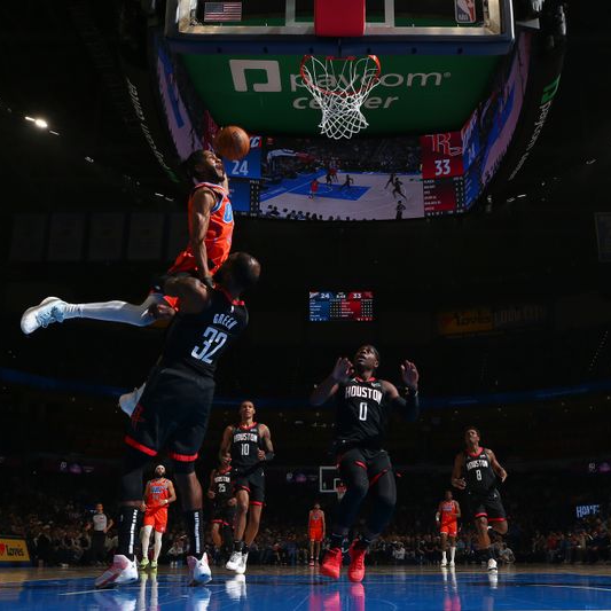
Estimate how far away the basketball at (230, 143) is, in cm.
590.6
